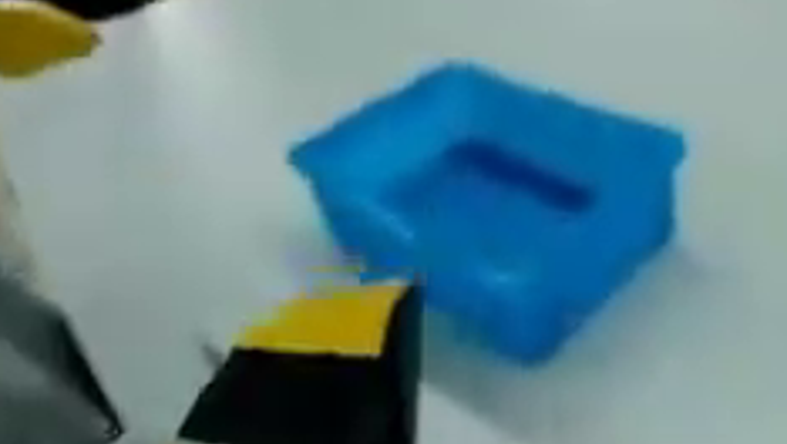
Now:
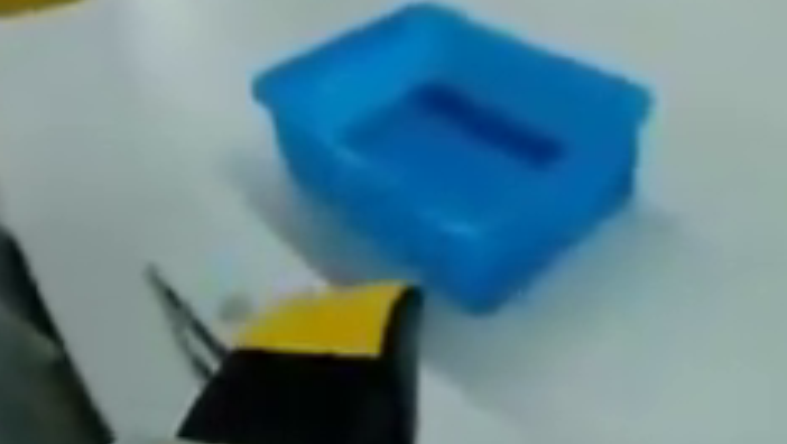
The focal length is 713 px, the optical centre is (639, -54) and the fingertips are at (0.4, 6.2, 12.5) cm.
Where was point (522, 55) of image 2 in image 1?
[553, 108]
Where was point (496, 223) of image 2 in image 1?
[537, 272]
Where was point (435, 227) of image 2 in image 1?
[479, 279]
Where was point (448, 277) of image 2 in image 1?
[497, 331]
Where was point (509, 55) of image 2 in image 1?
[540, 109]
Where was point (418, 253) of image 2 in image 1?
[465, 308]
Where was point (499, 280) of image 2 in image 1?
[545, 330]
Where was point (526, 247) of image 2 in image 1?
[569, 294]
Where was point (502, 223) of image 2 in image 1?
[543, 272]
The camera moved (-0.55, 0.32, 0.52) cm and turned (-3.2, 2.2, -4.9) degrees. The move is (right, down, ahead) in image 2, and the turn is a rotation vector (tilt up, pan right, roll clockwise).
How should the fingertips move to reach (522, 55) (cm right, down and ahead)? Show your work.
Same point in image 1: (553, 108)
Lens distortion: small
Corrected for the turn = (553, 108) rotated by (3.2, -2.2, 4.9) degrees = (514, 58)
Shift in x = 514 - 522 = -8 px, too small to triangulate
Depth ~ 36.2 cm
Right of the camera = (x - centre x) * depth / focal length = (522 - 639) * 36.2 / 713 = -5.9 cm
Down from the camera = (y - centre y) * depth / focal length = (55 - (-54)) * 36.2 / 713 = 5.5 cm
Offset = (right, down, depth) - fingertips = (-5.9, 5.5, 36.2) - (0.4, 6.2, 12.5) = (-6.3, -0.7, 23.7) cm
Between the fingers? no
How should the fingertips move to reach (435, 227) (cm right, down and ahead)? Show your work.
Same point in image 1: (479, 279)
Lens distortion: too large to triangulate
Depth ~ 24.4 cm
Right of the camera ~ -7.6 cm
Down from the camera ~ 10.5 cm
Offset = (right, down, depth) - fingertips = (-7.6, 10.5, 24.4) - (0.4, 6.2, 12.5) = (-8.0, 4.3, 11.9) cm
Between the fingers? no
